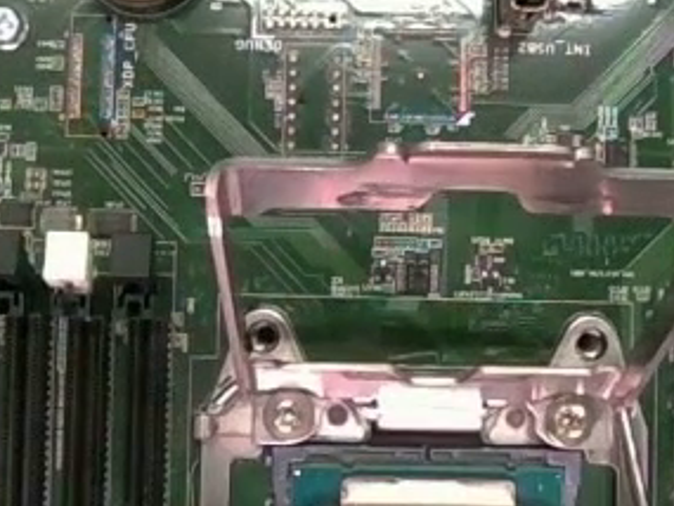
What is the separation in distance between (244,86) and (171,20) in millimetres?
17

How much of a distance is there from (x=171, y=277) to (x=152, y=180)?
0.017 m

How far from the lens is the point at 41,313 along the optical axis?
15.6 centimetres

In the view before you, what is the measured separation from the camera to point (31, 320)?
0.156 meters

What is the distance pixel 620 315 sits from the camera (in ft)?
0.530

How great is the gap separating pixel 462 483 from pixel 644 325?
0.137 ft

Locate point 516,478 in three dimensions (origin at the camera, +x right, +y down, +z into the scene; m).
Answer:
(0.030, 0.037, 0.155)

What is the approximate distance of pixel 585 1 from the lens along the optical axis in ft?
0.535

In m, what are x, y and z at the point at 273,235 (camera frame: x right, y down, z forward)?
(-0.011, -0.003, 0.162)

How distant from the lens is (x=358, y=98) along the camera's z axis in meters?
0.163

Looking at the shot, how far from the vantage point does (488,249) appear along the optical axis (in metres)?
0.162

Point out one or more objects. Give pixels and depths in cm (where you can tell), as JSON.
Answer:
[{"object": "load plate", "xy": [594, 178]}, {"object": "socket", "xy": [417, 412], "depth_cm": 15.6}]

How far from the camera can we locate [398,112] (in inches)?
6.40

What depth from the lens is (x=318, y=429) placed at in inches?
6.16

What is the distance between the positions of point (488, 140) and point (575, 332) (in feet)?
0.119
